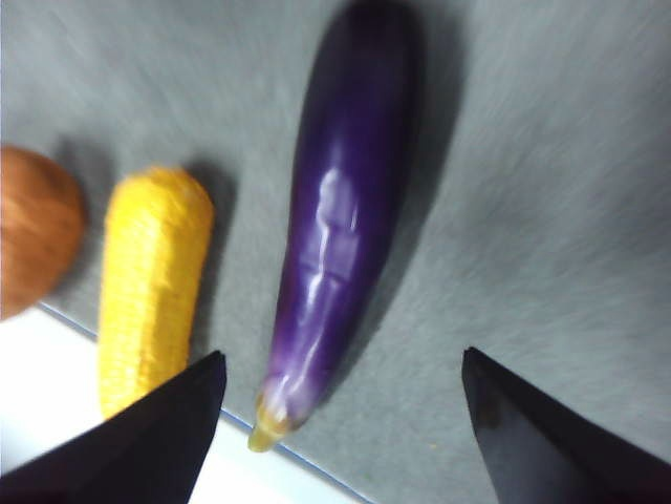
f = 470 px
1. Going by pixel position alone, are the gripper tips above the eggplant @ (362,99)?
no
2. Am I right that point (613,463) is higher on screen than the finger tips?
no
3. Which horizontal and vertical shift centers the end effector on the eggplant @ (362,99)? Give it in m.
0.006 m to the right / 0.061 m up
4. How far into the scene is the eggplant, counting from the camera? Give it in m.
roughly 0.176 m
